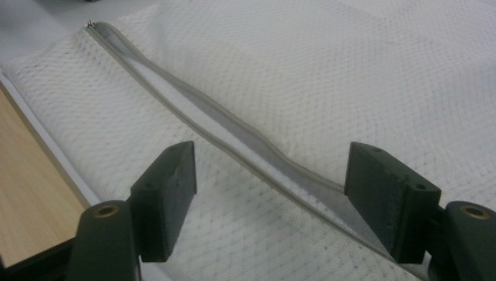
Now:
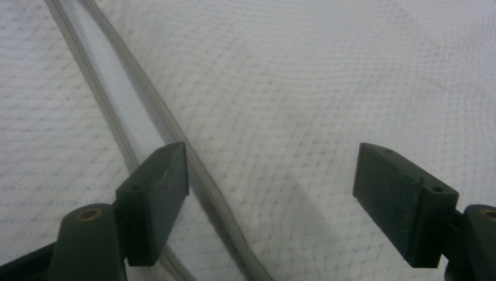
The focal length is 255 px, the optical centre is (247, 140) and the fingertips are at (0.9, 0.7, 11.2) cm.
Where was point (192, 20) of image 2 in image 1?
[208, 47]
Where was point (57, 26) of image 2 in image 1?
[130, 74]
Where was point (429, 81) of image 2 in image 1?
[380, 41]
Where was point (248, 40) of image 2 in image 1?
[245, 51]
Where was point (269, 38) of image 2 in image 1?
[259, 47]
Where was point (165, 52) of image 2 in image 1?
[198, 67]
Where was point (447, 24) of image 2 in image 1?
[383, 5]
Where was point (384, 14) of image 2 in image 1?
[333, 12]
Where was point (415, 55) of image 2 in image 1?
[365, 29]
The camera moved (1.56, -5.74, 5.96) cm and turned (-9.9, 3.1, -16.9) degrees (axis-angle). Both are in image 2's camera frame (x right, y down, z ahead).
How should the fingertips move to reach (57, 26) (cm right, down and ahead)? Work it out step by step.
In image 1: (130, 74)
Lens distortion: small
Corrected for the turn = (130, 74) rotated by (9.9, -3.1, 16.9) degrees = (137, -15)
Shift in x = 137 - 57 = 80 px
Pixels from centre = 137 - 247 = -110 px
Depth = (focal length × move right - pixels from centre × move ahead) / shift = (255 × 1.56 - (-110) × 5.96) / 80 = (397.8 - (-655.6)) / 80 = 1053.4 / 80 = 13.2 cm
Right of the camera = (x - centre x) × depth / focal length = (57 - 247) × 13.2 / 255 = -9.8 cm
Down from the camera = (y - centre y) × depth / focal length = (26 - 140) × 13.2 / 255 = -5.9 cm
Offset = (right, down, depth) - fingertips = (-9.8, -5.9, 13.2) - (0.9, 0.7, 11.2) = (-10.7, -6.6, 2.0) cm
Would the fingertips close on that exact spot? no
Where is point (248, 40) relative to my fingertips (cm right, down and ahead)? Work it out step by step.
In image 1: (245, 51)
Lens distortion: small
Corrected for the turn = (245, 51) rotated by (9.9, -3.1, 16.9) degrees = (265, 0)
Shift in y = 0 - 40 = -40 px
Pixels from centre = 0 - 140 = -140 px
Depth = (focal length × move down - pixels from centre × move ahead) / shift = (255 × (-5.74) - (-140) × 5.96) / (-40) = (-1463.7 - (-834.4)) / (-40) = -629.3 / (-40) = 15.7 cm
Right of the camera = (x - centre x) × depth / focal length = (248 - 247) × 15.7 / 255 = 0.1 cm
Down from the camera = (y - centre y) × depth / focal length = (40 - 140) × 15.7 / 255 = -6.2 cm
Offset = (right, down, depth) - fingertips = (0.1, -6.2, 15.7) - (0.9, 0.7, 11.2) = (-0.8, -6.9, 4.5) cm
Would the fingertips close on that exact spot? no
